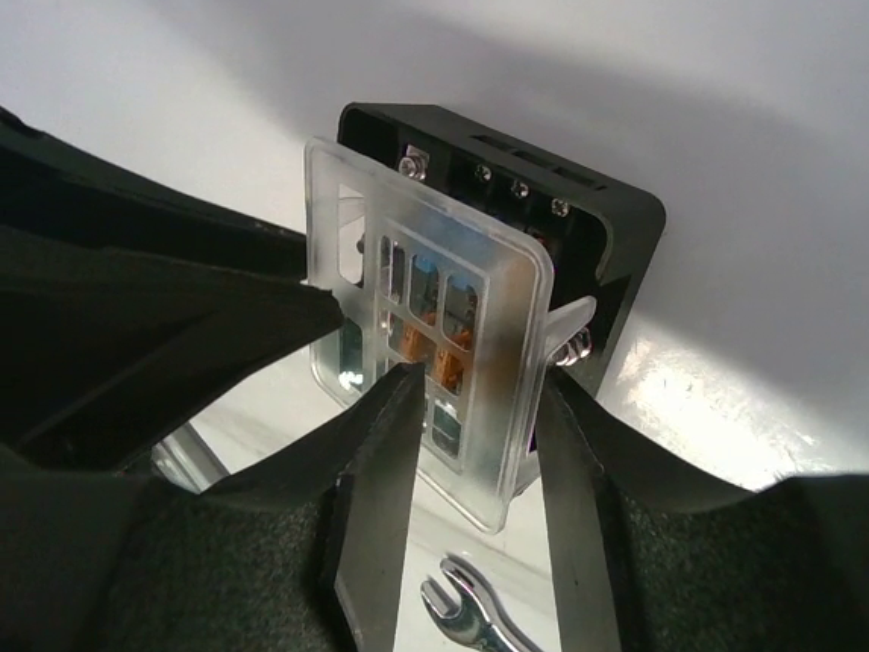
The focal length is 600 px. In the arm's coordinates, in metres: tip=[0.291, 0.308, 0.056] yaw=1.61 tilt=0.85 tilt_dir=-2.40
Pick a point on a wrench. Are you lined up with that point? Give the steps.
Wrench: pixel (473, 620)
Going straight down, the gripper lands at: (467, 377)
Gap right in the picture: about -0.034 m
Gap up in the picture: about -0.125 m
Picture right, in the arm's axes = (cos(yaw), sin(yaw)) = (cos(1.61), sin(1.61)) = (-0.039, 0.999)
Picture up, in the arm's axes = (-sin(yaw), cos(yaw)) = (-0.999, -0.039)
Move = gap right * picture right + gap up * picture up = -0.034 * (-0.039, 0.999) + (-0.125) * (-0.999, -0.039) = (0.126, -0.029) m
Goal = tip + move = (0.291, 0.308) + (0.126, -0.029) = (0.417, 0.279) m
Length of the move = sqrt(0.126^2 + (-0.029)^2) = 0.129 m
Lined up (within 0.02 m)? 0.129 >= 0.02, so no
